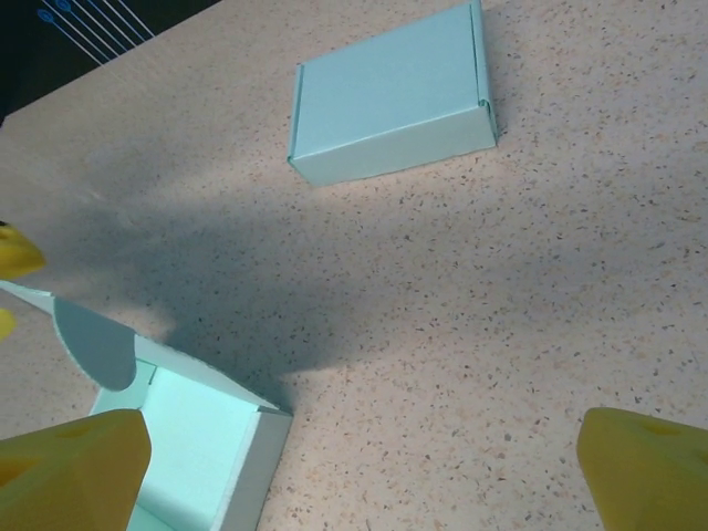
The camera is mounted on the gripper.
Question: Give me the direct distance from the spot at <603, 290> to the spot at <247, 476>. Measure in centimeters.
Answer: roughly 23.4 cm

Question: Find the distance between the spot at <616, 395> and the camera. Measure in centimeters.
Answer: roughly 22.1 cm

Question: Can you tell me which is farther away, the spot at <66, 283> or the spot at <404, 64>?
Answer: the spot at <66, 283>

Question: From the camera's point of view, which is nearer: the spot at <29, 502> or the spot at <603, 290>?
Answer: the spot at <29, 502>

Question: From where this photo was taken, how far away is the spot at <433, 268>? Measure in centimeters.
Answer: roughly 29.3 cm

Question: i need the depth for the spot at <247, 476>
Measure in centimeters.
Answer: roughly 25.8 cm

